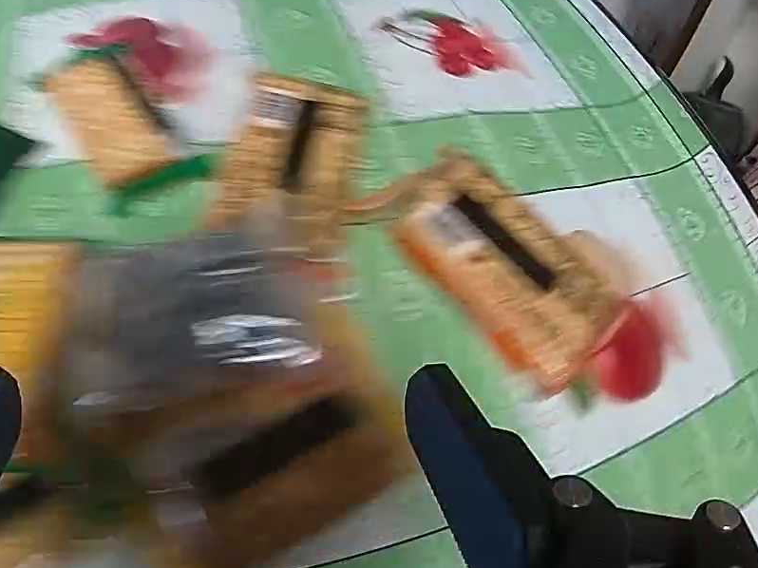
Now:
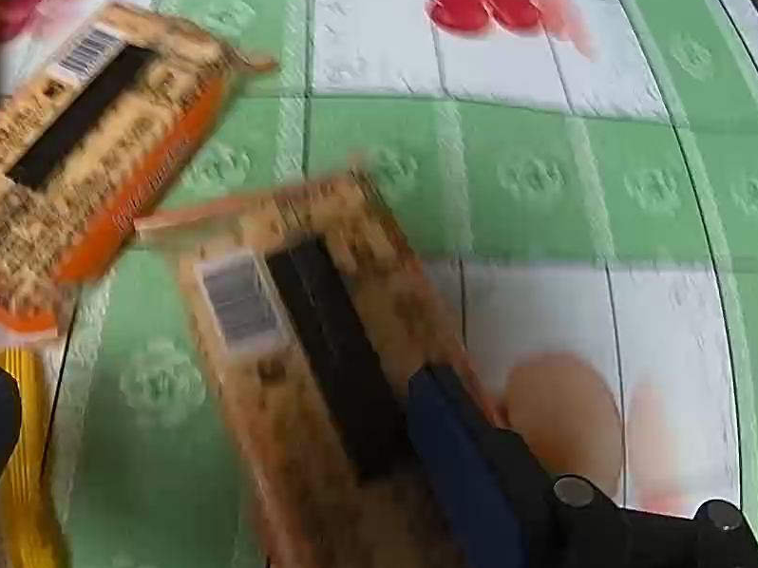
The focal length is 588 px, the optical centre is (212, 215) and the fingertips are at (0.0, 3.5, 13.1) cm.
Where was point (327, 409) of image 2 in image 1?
[516, 265]
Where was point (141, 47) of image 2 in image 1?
[309, 101]
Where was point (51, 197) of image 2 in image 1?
[309, 196]
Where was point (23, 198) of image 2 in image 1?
[294, 200]
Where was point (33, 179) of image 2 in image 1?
[291, 187]
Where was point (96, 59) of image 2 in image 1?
[280, 109]
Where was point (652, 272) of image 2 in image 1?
[603, 185]
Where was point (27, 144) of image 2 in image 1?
[276, 167]
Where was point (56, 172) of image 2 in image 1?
[297, 182]
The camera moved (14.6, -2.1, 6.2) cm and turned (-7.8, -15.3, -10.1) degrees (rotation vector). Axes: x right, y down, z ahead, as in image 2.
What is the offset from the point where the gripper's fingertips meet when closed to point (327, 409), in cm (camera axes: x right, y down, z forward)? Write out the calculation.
In image 1: (516, 265)
Lens distortion: too large to triangulate
Depth by eye ≈ 11.6 cm
Right of the camera ≈ 2.4 cm
Down from the camera ≈ 4.0 cm
Offset = (right, down, depth) - fingertips = (2.4, 4.0, 11.6) - (0.0, 3.5, 13.1) = (2.4, 0.5, -1.5) cm
Between the fingers? maybe
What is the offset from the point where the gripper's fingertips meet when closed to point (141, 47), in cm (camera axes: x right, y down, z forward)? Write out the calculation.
In image 1: (309, 101)
Lens distortion: small
Without the rotation = (309, 101) rotated by (7.8, 15.3, 10.1) degrees = (518, 37)
Disparity in x = 518 - 141 = 377 px
Pixels from centre = 518 - 212 = 306 px
Depth = (focal length · move right - pixels from centre · move ahead) / disparity = (588 · 14.6 - 306 · 6.2) / 377 = (8584.8 - 1897.2) / 377 = 6687.6 / 377 = 17.7 cm
Right of the camera ≈ -2.2 cm
Down from the camera ≈ -5.2 cm
Offset = (right, down, depth) - fingertips = (-2.2, -5.2, 17.7) - (0.0, 3.5, 13.1) = (-2.2, -8.7, 4.6) cm
Between the fingers? no
